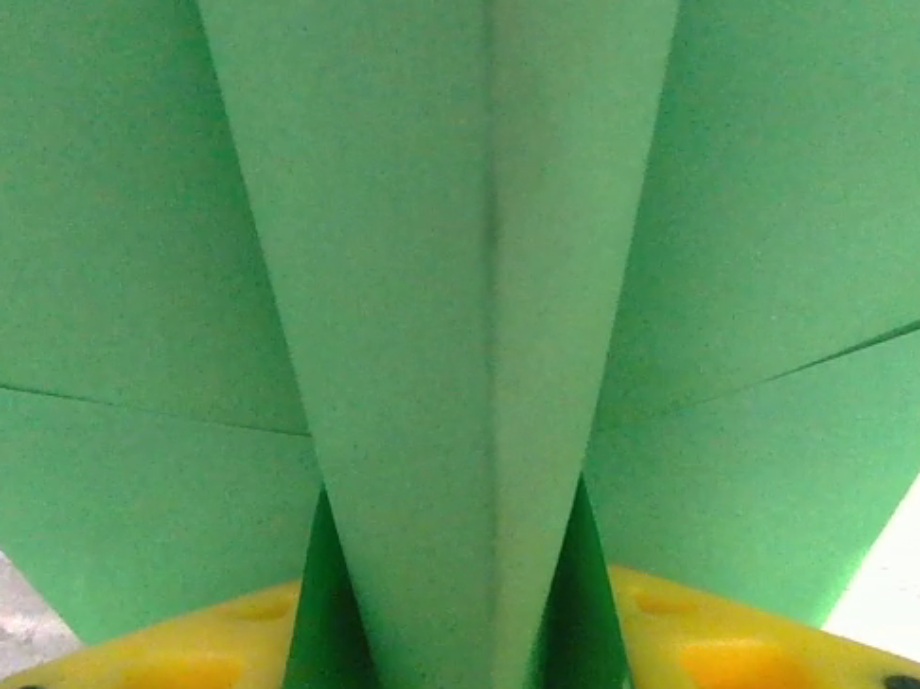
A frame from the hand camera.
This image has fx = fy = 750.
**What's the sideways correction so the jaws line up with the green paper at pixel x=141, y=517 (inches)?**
It's 1.5 in to the left.

